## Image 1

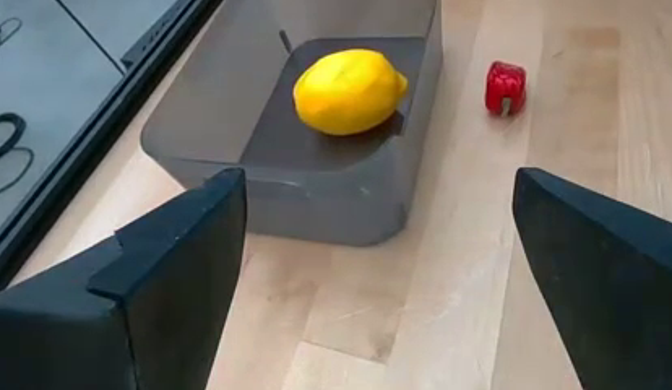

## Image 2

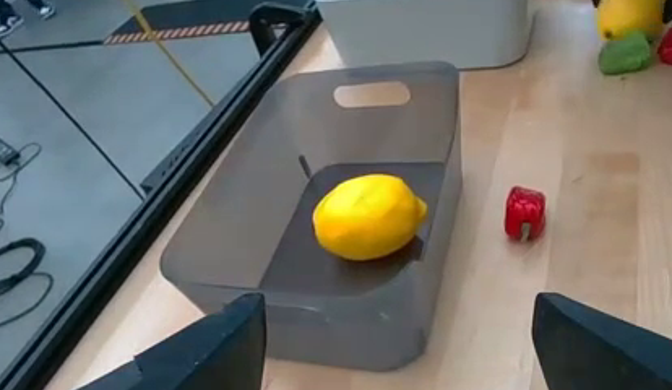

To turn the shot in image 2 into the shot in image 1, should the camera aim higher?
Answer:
No
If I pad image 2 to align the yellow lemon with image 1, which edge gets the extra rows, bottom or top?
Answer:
Bottom
